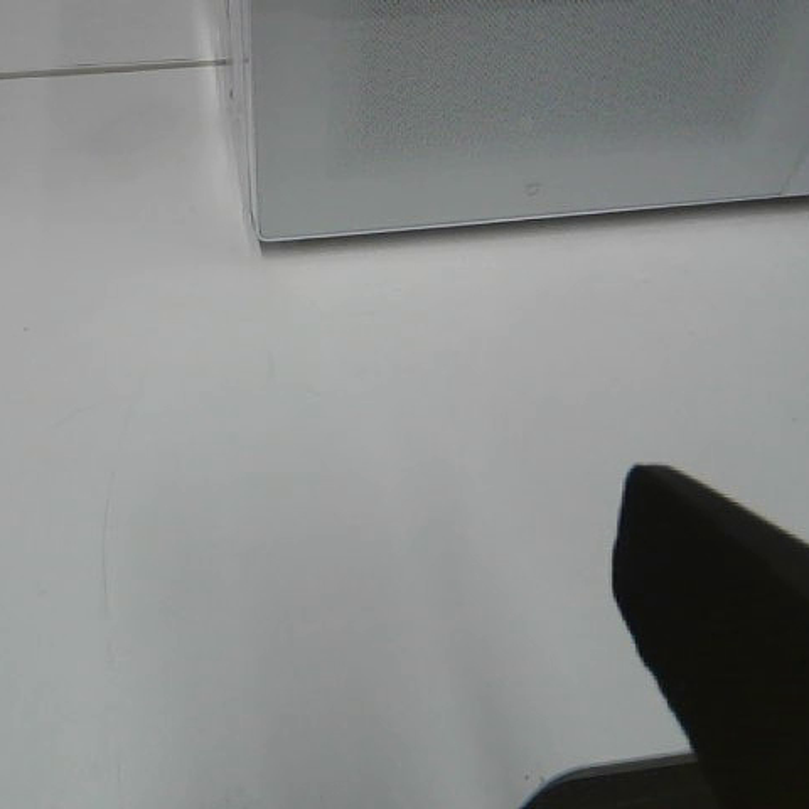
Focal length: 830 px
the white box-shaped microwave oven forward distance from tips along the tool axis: 15.5 inches
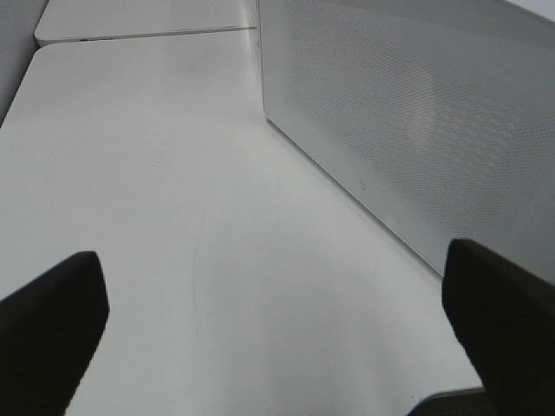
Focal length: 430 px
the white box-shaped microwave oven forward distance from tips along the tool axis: 8.5 inches
